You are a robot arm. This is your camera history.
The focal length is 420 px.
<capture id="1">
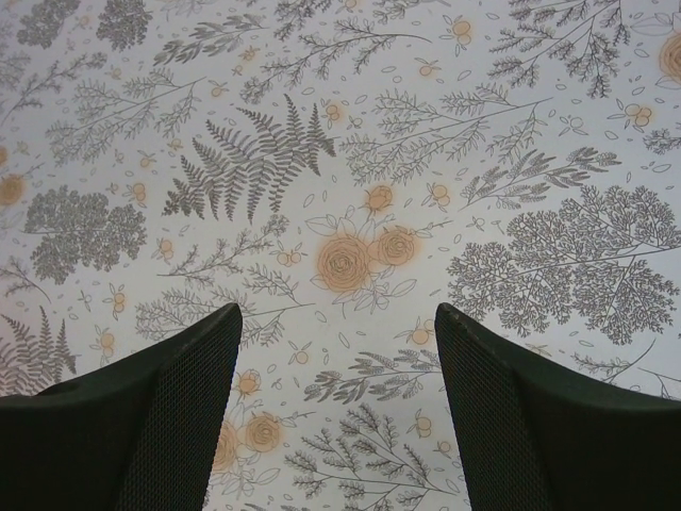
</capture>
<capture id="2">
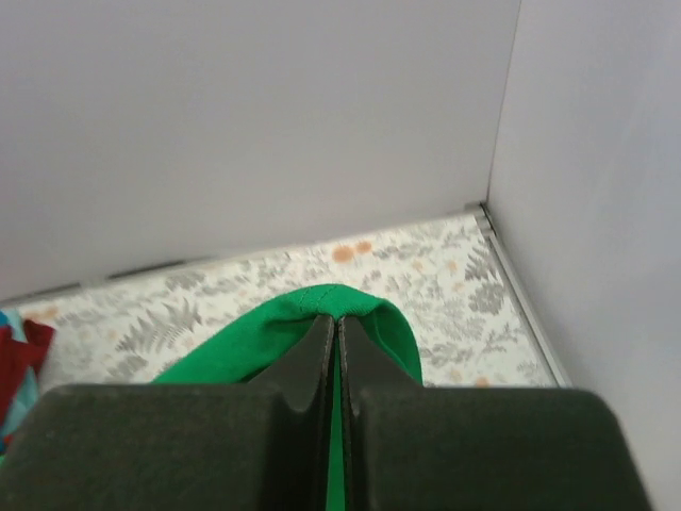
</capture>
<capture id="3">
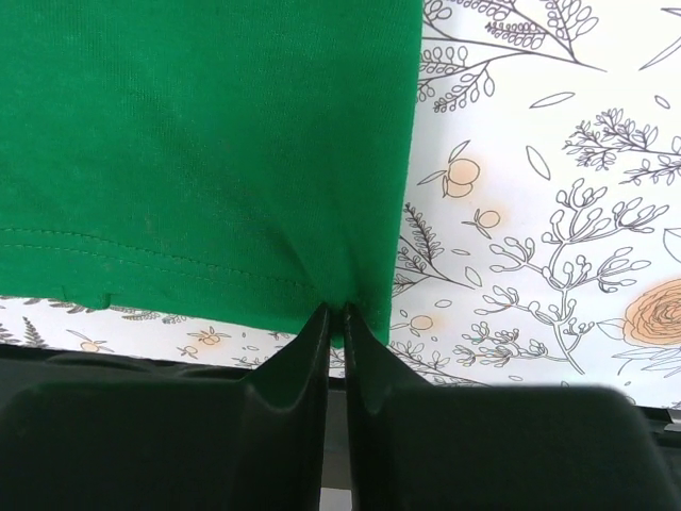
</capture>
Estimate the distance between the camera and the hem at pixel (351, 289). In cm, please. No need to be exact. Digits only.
15
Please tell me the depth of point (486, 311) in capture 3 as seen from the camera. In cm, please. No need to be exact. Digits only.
16
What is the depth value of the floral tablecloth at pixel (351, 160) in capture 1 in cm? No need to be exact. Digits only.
32
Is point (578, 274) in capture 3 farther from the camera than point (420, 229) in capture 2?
no
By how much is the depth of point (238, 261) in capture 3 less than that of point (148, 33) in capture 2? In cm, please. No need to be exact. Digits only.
34
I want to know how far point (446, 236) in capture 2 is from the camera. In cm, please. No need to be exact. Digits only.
75
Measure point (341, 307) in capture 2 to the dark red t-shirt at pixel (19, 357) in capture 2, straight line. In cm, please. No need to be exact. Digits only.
72
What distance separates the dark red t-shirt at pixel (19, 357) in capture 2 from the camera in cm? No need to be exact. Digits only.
64
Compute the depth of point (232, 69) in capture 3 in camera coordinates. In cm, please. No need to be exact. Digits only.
11
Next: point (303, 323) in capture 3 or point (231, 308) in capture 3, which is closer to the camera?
point (303, 323) in capture 3
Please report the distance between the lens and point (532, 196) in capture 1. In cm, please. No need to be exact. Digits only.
29
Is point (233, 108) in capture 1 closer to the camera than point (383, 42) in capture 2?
yes
